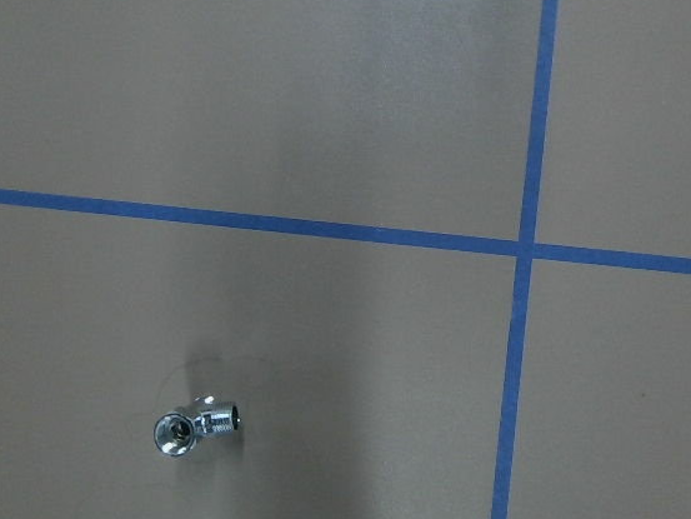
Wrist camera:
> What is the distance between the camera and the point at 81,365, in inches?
15.5
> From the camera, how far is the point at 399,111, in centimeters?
38.3
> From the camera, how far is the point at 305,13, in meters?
0.389
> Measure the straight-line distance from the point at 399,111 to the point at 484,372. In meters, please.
0.180
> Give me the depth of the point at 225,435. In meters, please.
0.386
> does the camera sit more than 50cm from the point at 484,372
nope
